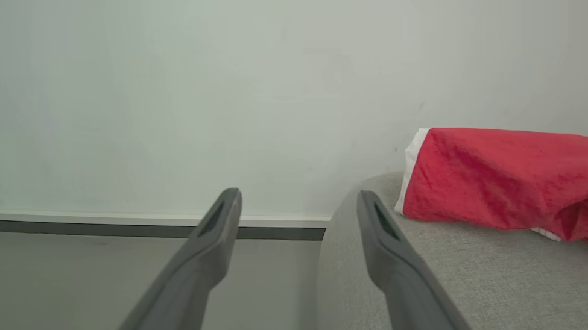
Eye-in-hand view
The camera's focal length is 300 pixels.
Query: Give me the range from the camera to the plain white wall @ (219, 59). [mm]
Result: 537 mm
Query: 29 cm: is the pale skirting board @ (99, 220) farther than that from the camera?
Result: yes
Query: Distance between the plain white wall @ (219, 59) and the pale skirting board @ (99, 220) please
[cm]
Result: 49.2 cm
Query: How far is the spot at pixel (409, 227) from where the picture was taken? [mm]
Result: 282 mm
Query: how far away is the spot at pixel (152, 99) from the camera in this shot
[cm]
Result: 57.2 cm
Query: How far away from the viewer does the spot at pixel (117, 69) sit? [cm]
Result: 54.6 cm
